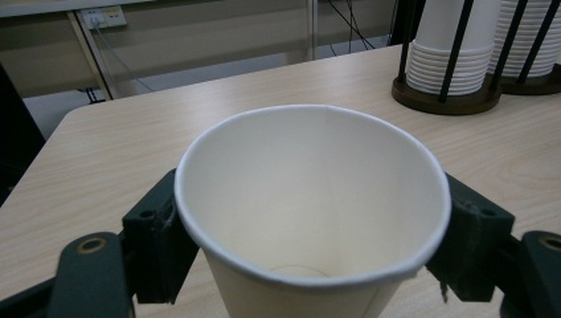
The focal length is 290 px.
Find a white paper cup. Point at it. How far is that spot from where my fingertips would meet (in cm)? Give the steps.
Where the fingertips would meet: at (305, 178), depth ≈ 11.4 cm
White paper cup: at (312, 195), depth ≈ 10.4 cm
Forward = object depth - fingertip depth = 10.4 - 11.4 = -1.0 cm
Right of the fingertips ≈ 0.2 cm
Down from the fingertips ≈ 0.6 cm
Total distance = √(forward² + right² + down²) = √((-1.0)² + 0.2² + 0.6²) = 1.2 cm
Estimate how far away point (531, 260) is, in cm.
5.5
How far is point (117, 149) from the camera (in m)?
0.277
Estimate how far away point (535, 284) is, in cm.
5.2
